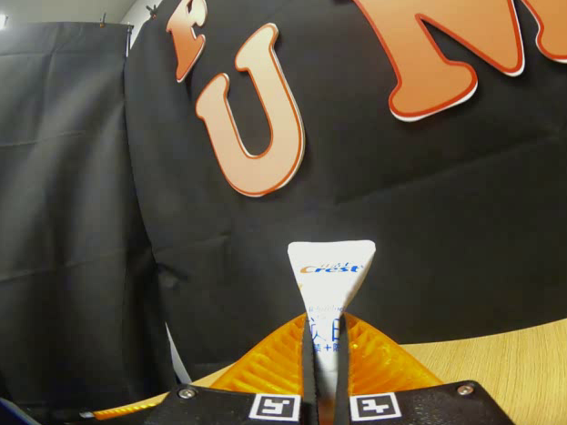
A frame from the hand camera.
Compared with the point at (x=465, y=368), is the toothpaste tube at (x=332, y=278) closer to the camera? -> Yes
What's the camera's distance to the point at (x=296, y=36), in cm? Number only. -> 40.3
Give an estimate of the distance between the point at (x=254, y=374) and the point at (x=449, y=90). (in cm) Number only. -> 36.7
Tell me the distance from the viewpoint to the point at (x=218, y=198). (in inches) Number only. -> 25.3
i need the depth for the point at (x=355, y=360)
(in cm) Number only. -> 9.8
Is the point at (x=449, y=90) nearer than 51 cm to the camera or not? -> Yes
